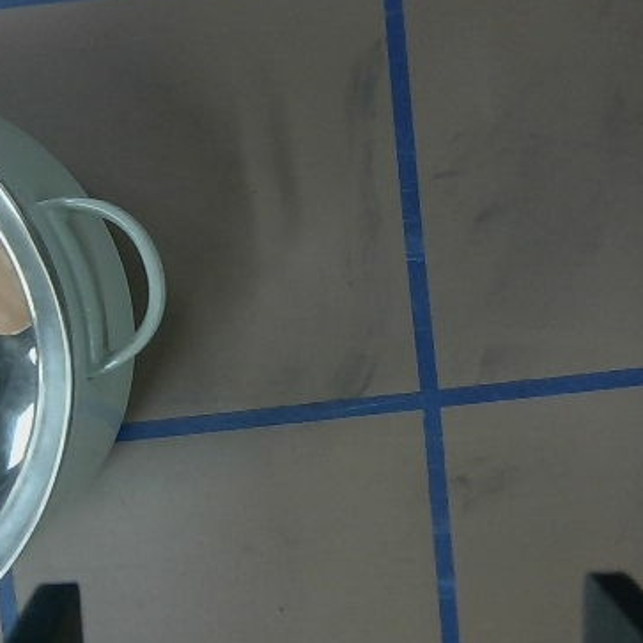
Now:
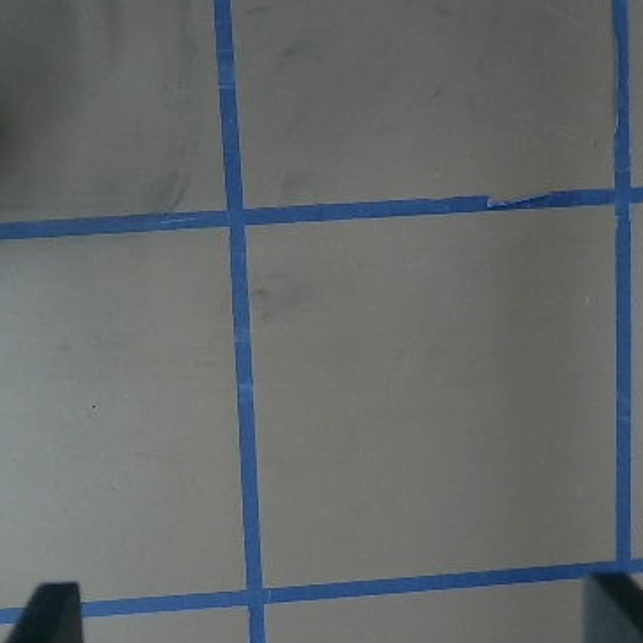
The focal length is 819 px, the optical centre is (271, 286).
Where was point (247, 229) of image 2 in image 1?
[443, 411]
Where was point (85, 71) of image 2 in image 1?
[261, 251]
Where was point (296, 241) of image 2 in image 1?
[499, 422]
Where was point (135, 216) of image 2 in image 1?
[320, 404]
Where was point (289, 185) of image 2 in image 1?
[489, 360]
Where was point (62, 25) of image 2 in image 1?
[235, 204]
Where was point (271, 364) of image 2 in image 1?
[476, 557]
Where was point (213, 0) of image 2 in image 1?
[397, 167]
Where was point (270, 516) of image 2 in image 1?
out of view
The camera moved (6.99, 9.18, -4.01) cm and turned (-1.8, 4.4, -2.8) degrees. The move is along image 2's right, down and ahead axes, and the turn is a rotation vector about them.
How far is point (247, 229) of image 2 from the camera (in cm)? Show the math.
In image 1: (443, 411)
Lens distortion: small
With the camera's turn undone = (443, 411) rotated by (1.8, -4.4, 2.8) degrees = (372, 390)
Parallax in y = 390 − 229 = 161 px
Pixels from centre = 390 − 286 = 104 px
Depth = (focal length × move down − pixels from centre × move ahead) / parallax = (819 × 9.18 − 104 × (-4.01)) / 161 = (7518.42 − (-417.04)) / 161 = 7935.46 / 161 = 49.3 cm
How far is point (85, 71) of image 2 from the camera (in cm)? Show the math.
In image 1: (261, 251)
Lens distortion: small
With the camera's turn undone = (261, 251) rotated by (1.8, -4.4, 2.8) degrees = (200, 223)
Parallax in y = 223 − 71 = 152 px
Pixels from centre = 223 − 286 = -63 px
Depth = (focal length × move down − pixels from centre × move ahead) / parallax = (819 × 9.18 − (-63) × (-4.01)) / 152 = (7518.42 − 252.63) / 152 = 7265.79 / 152 = 47.8 cm
